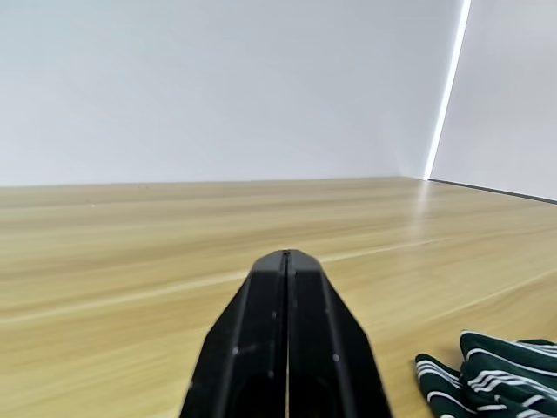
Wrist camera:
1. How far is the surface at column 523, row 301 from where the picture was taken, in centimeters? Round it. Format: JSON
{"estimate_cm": 24}
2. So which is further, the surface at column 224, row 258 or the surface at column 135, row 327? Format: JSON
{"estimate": "surface at column 224, row 258"}
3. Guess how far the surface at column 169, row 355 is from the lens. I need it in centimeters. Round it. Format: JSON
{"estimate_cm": 17}
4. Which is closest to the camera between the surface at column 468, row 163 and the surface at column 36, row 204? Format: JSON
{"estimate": "surface at column 36, row 204"}
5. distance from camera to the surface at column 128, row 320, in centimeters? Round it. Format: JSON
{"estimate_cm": 19}
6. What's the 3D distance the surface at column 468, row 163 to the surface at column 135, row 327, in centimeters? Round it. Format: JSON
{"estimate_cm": 94}
